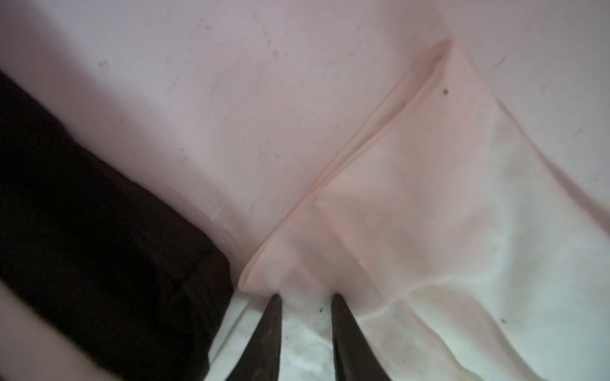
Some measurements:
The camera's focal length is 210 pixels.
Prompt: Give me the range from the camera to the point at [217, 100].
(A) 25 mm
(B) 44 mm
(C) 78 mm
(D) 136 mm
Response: C

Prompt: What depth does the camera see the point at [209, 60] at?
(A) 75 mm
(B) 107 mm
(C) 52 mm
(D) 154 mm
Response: A

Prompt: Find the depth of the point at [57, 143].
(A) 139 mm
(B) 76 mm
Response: B

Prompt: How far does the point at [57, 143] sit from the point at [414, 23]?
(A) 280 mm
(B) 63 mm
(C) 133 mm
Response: C

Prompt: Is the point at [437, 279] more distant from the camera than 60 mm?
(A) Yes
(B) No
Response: A

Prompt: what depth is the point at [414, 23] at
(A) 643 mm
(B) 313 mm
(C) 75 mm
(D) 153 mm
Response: C

